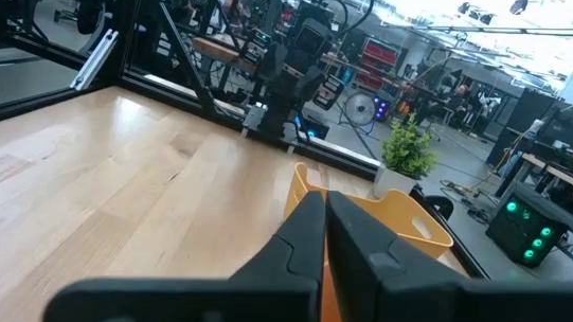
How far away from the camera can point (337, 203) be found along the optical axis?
94 millimetres

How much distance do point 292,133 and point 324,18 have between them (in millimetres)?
286

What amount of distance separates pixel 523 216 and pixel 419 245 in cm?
335.5

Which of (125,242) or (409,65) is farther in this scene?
(409,65)

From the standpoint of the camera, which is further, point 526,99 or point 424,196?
point 526,99

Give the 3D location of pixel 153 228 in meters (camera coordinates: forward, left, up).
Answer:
(0.377, 0.146, -0.073)

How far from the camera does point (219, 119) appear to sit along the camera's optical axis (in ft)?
2.616

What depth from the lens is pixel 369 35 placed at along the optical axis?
14.900 ft

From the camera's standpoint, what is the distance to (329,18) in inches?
24.15

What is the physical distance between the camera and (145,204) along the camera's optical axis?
0.410 meters

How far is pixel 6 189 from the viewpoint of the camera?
0.349m

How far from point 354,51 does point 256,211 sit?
4.503 meters

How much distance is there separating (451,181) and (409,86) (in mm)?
1430

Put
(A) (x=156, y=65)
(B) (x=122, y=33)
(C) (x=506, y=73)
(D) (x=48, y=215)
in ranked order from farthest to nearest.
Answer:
(C) (x=506, y=73) → (A) (x=156, y=65) → (B) (x=122, y=33) → (D) (x=48, y=215)

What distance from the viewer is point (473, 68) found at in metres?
4.459

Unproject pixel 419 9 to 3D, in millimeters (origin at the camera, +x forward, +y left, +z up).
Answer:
(4414, -1738, 1980)

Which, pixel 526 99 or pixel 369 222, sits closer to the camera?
pixel 369 222

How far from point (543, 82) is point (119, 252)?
535.6cm

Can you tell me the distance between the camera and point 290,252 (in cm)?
6.8

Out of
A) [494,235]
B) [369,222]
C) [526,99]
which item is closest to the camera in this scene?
[369,222]

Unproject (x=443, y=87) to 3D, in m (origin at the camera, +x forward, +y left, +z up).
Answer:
(4.542, -2.085, 0.981)

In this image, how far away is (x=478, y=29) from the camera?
434.8cm

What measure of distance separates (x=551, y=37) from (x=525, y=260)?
288.2 cm
